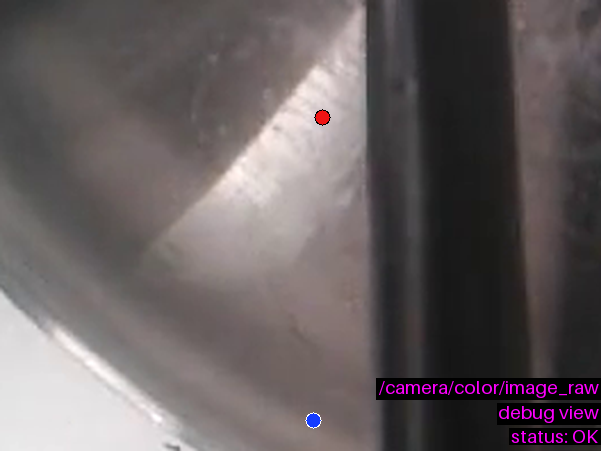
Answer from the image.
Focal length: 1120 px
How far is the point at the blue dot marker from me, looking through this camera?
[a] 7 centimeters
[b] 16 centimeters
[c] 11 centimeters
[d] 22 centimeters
b
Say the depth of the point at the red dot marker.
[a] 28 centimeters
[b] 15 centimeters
b
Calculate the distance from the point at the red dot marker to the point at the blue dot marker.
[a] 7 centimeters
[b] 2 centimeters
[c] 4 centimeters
c
